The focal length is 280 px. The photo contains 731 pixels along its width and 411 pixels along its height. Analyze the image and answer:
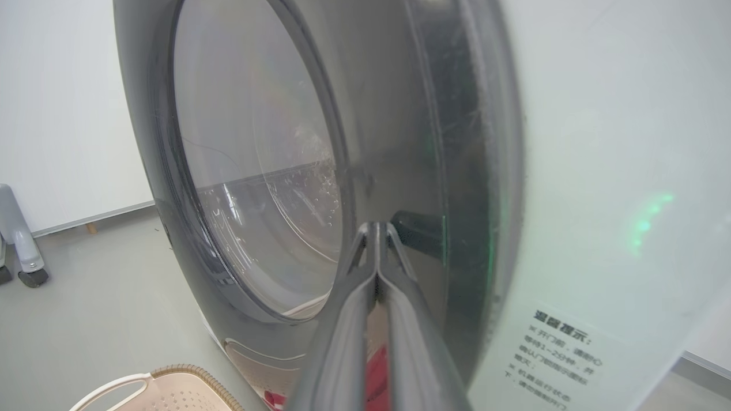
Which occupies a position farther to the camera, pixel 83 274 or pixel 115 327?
pixel 83 274

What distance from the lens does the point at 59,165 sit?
2.781ft

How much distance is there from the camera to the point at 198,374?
37.5 cm

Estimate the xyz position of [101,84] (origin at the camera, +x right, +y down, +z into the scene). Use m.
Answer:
(-0.841, -0.388, 0.882)

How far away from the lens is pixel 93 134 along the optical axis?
0.893 metres

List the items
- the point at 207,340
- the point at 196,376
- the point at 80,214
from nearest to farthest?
the point at 196,376, the point at 207,340, the point at 80,214

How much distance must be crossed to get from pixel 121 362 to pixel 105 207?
684 mm

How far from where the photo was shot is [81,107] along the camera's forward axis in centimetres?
86.0

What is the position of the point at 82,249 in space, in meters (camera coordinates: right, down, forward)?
(-0.950, 0.146, 0.893)

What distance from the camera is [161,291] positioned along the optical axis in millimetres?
726

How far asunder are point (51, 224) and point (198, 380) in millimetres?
944

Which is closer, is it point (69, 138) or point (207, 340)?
point (207, 340)

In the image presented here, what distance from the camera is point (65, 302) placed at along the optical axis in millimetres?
670

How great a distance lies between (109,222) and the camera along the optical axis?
1078mm

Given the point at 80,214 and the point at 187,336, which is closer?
the point at 187,336

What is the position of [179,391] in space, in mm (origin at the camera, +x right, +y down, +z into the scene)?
(-279, 278, 388)

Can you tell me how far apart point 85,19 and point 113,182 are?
502 millimetres

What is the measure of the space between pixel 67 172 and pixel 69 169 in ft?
0.040

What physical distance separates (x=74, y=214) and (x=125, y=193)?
0.164 meters

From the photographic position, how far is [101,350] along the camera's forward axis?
21.69 inches

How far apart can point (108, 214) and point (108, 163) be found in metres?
0.186

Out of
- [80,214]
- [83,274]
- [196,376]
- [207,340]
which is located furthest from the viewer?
[80,214]

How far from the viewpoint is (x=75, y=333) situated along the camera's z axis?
0.583 metres
